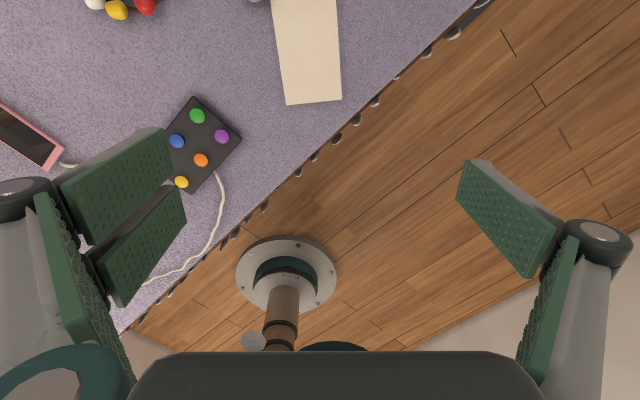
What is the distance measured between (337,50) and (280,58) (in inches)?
3.68

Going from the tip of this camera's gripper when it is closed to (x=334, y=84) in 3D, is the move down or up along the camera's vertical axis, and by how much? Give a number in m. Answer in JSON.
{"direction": "up", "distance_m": 0.184}

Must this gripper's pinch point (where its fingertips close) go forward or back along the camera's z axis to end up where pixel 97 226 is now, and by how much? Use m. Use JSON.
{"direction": "back", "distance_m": 0.063}

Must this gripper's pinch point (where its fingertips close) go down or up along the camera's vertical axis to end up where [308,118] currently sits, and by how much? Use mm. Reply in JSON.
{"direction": "up", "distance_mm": 135}

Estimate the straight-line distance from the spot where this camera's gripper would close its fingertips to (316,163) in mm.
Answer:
1201

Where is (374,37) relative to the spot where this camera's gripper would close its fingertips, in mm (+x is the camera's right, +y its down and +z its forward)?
(88, -247, 305)

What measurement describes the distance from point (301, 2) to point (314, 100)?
0.473 feet

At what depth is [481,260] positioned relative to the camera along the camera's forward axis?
1.665m

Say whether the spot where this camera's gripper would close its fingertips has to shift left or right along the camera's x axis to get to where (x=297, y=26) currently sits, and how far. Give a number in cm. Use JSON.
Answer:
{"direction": "left", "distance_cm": 3.4}

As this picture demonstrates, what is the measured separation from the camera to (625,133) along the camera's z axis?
51.45 inches

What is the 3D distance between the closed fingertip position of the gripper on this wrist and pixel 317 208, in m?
1.313

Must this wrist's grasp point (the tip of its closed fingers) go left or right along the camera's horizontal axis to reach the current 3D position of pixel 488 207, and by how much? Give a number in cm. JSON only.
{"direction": "right", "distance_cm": 8.4}

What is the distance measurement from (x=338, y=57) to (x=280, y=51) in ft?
0.310

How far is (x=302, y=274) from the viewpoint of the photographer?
1518 mm

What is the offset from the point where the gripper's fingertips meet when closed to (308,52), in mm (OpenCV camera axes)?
(-18, -227, 312)

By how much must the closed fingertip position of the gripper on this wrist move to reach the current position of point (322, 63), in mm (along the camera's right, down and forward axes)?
(5, -213, 320)

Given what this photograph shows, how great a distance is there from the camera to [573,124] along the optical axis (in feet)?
4.216

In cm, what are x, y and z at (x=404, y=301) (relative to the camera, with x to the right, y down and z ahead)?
(51.2, 61.5, 182.5)

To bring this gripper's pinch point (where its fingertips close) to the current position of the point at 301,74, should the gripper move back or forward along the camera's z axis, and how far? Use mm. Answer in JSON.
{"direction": "forward", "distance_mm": 328}

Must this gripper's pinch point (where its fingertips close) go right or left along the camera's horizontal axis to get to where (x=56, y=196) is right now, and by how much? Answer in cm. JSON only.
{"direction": "left", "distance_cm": 8.9}
